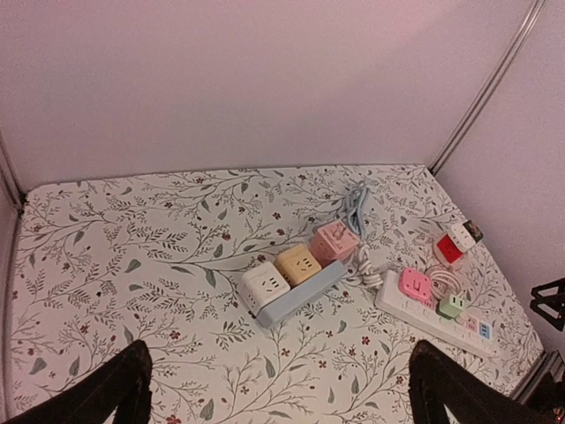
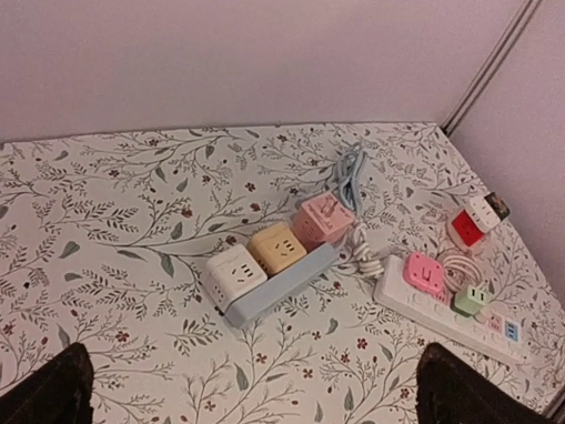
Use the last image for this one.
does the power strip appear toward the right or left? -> Right.
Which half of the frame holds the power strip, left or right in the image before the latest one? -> Right.
